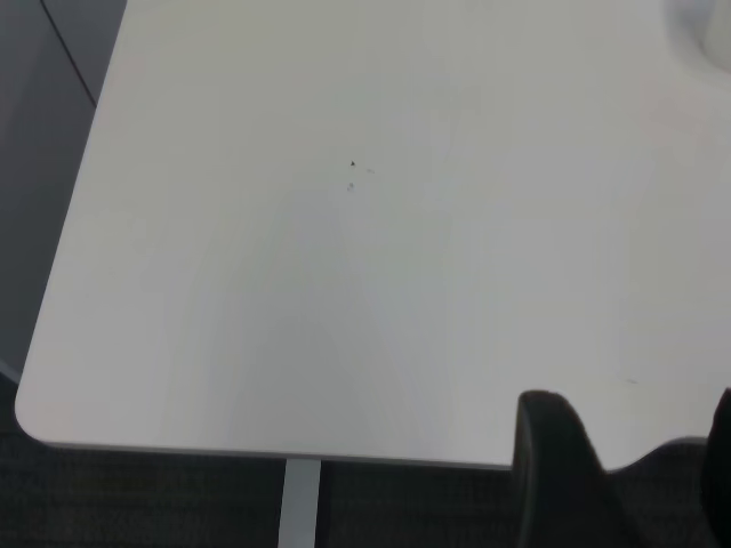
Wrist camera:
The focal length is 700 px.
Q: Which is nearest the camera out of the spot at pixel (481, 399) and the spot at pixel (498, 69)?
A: The spot at pixel (481, 399).
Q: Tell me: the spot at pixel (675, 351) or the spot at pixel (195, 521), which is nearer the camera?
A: The spot at pixel (675, 351).
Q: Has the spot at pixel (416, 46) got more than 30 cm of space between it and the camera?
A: Yes.
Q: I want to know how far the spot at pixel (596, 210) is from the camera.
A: 54.9 cm.
